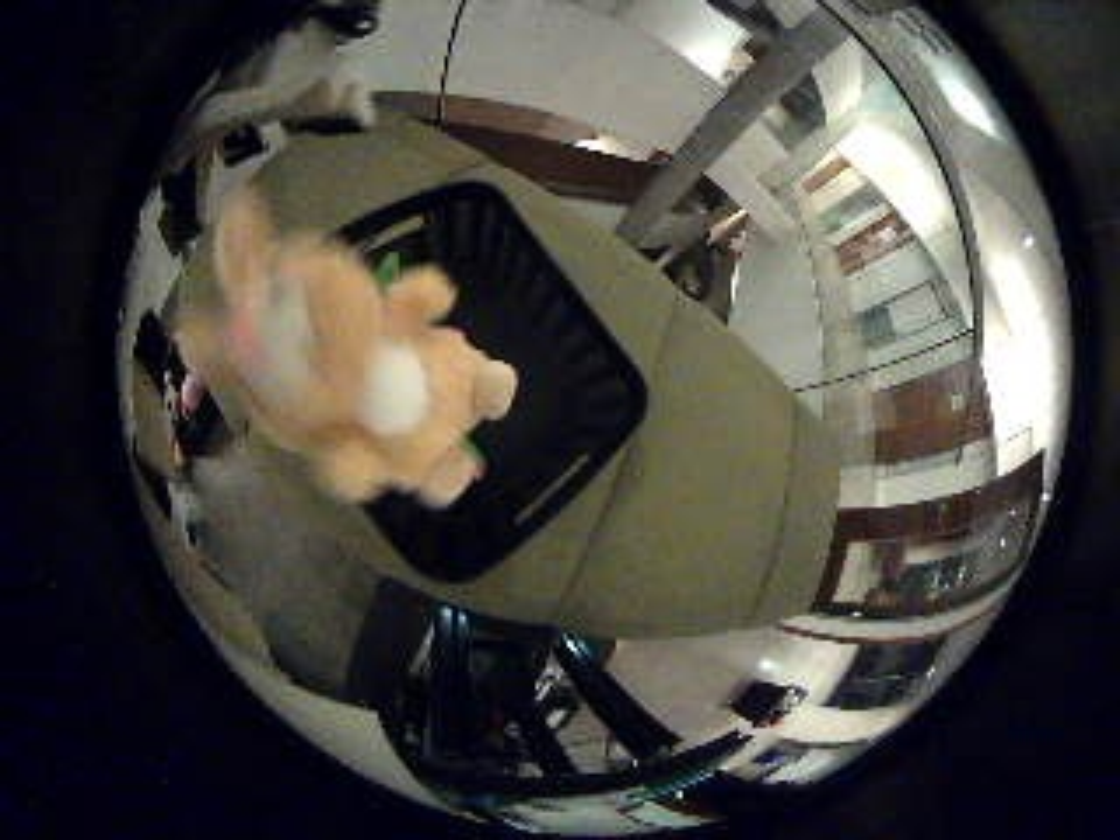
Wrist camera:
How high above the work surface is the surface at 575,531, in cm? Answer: 0.0 cm
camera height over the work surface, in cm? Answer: 39.0 cm
